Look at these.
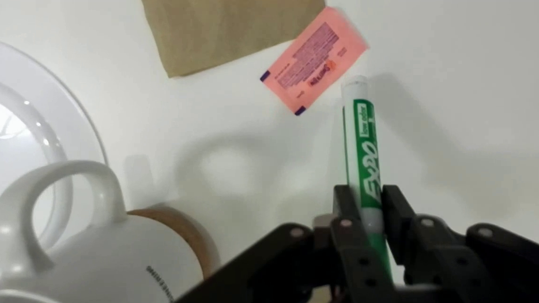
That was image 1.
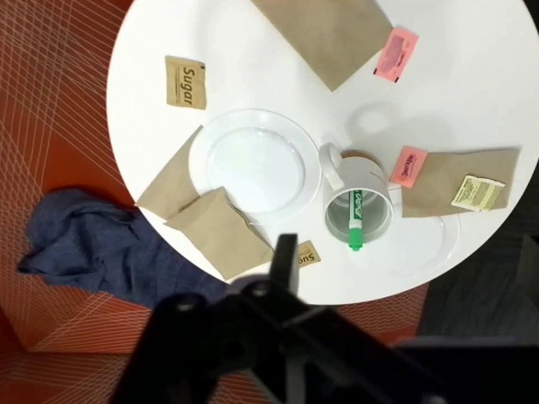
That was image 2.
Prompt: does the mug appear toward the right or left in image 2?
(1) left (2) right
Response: (2) right

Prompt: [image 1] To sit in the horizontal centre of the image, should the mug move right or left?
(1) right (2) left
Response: (1) right

